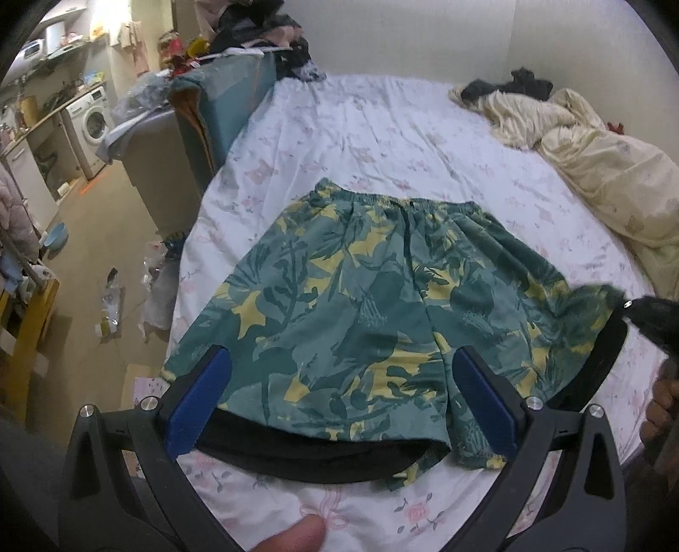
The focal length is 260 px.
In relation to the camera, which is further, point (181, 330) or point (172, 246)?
point (172, 246)

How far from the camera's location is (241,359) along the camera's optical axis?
0.24 meters

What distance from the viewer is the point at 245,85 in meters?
0.51

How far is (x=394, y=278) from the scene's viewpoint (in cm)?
29.5

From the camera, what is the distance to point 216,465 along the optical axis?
163mm

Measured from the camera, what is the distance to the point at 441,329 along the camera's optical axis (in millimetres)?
260

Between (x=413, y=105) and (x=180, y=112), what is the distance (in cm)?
80.1

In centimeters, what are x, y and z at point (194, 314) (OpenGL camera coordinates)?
(-16.6, -4.7, -26.1)

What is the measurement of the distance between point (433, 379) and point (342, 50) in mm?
1592

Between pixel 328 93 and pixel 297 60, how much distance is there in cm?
38.3

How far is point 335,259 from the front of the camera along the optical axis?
1.037 feet

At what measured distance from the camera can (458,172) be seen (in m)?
0.50

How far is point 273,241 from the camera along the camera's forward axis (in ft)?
1.06

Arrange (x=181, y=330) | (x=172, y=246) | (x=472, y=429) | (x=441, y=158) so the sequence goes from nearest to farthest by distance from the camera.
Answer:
(x=472, y=429)
(x=181, y=330)
(x=441, y=158)
(x=172, y=246)

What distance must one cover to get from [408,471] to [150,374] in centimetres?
65.7

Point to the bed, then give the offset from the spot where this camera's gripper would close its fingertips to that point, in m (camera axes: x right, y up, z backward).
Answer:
(382, 128), offset (0.113, 0.422, -0.488)

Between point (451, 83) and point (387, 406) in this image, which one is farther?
point (451, 83)

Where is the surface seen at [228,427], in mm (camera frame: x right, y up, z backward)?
(-99, -137, -187)
